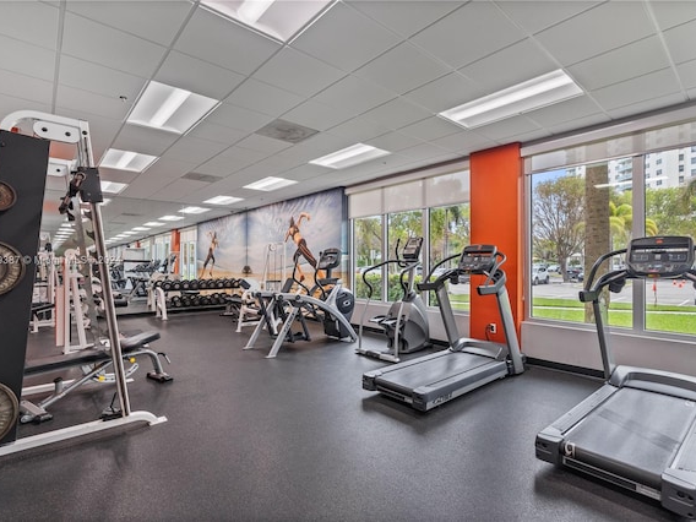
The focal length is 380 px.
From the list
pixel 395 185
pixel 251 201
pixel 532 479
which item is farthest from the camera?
pixel 251 201

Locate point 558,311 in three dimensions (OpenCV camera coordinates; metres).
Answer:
(2.69, 0.65, 4.83)

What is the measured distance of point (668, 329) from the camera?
3.90 metres

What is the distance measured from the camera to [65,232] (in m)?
5.43

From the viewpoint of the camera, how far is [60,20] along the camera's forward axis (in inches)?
98.7

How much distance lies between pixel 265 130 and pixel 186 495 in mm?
3718

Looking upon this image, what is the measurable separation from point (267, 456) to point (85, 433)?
138 centimetres

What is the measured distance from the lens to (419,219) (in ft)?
21.5

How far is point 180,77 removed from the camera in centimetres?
325

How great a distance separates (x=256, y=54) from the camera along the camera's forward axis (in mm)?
2901

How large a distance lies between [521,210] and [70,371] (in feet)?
19.3

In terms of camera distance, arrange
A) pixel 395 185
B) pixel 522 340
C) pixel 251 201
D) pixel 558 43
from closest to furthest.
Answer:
pixel 558 43 < pixel 522 340 < pixel 395 185 < pixel 251 201

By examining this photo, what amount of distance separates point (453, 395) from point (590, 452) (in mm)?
1344

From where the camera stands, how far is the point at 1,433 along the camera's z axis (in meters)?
2.54

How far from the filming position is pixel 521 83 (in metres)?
3.39

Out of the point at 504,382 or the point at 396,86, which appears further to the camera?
the point at 504,382

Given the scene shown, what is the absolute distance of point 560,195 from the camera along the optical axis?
487cm

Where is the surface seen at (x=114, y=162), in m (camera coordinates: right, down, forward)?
(-3.59, -1.52, 5.98)

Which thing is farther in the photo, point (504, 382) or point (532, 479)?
point (504, 382)

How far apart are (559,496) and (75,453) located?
3.03m

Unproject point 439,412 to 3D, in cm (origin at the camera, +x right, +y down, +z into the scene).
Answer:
(79, 131, 329)

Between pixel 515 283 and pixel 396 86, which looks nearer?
pixel 396 86

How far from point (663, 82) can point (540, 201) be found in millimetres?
1938
